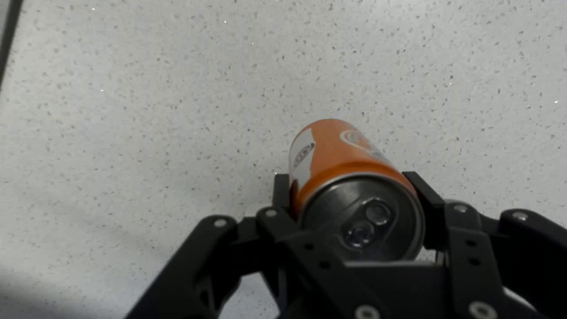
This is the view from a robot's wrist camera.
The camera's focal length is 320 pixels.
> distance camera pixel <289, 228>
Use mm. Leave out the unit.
114
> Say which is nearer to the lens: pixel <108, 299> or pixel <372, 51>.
pixel <372, 51>
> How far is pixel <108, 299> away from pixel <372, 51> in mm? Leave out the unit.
323
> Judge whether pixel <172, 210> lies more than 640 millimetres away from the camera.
No
